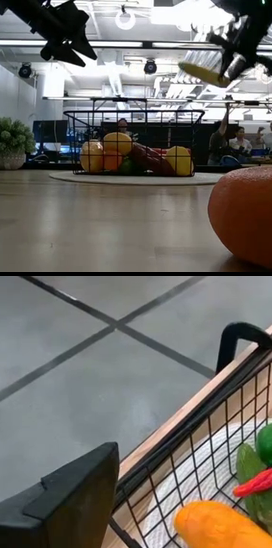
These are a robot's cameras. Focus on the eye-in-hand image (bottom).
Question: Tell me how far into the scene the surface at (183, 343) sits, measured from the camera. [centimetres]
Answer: 201.3 centimetres

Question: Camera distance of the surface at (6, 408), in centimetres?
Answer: 177.7 centimetres

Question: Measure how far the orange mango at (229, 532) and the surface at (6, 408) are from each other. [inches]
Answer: 66.3 inches

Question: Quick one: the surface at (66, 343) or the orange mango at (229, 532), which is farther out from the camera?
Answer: the surface at (66, 343)

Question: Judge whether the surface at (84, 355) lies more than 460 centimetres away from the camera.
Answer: nope

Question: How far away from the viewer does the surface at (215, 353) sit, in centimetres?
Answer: 191.3 centimetres

